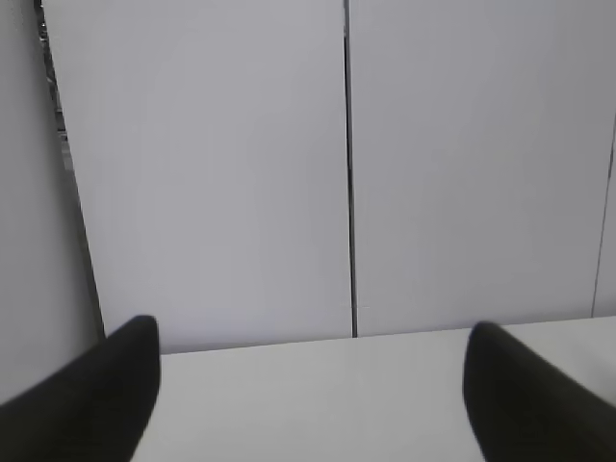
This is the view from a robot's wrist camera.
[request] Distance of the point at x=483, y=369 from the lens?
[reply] approx. 109 millimeters
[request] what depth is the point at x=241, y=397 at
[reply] approx. 623 millimeters
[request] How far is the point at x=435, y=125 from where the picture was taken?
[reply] approx. 647 millimeters
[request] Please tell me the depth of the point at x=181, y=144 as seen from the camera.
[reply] approx. 650 millimeters
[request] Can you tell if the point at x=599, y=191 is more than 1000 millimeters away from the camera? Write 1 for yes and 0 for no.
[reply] 0
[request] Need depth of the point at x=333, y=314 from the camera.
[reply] approx. 732 millimeters
